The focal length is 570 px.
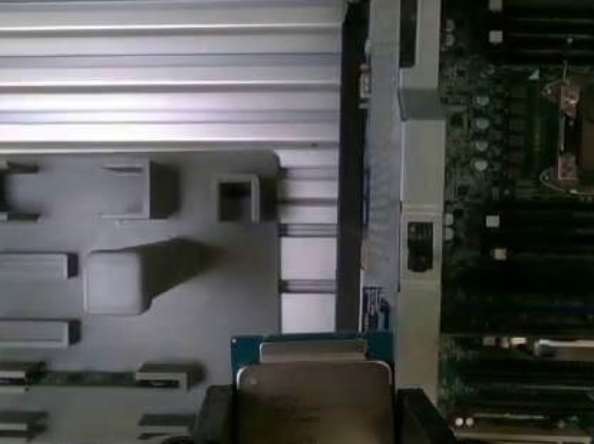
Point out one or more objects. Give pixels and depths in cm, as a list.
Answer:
- cpu (314,430): 14.3 cm

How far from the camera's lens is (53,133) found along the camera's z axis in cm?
39.4

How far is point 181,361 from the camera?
391 millimetres

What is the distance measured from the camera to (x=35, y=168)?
38.7 cm

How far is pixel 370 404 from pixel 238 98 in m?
0.29

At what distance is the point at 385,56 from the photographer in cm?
27.8

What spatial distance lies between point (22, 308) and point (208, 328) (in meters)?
0.13

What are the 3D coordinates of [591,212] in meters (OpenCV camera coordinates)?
(0.190, -0.006, 0.371)

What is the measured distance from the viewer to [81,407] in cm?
38.9

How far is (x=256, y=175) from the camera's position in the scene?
1.152 feet

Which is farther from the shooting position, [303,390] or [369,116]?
[369,116]

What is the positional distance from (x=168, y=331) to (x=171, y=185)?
0.10m

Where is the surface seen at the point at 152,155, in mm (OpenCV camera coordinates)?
(-101, -47, 392)

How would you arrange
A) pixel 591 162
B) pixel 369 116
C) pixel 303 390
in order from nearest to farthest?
pixel 303 390 → pixel 369 116 → pixel 591 162

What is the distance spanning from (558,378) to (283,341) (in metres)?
0.29

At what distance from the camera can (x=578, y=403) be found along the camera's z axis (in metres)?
0.37

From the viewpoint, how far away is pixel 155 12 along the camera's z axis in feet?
1.29

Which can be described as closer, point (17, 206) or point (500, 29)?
point (500, 29)
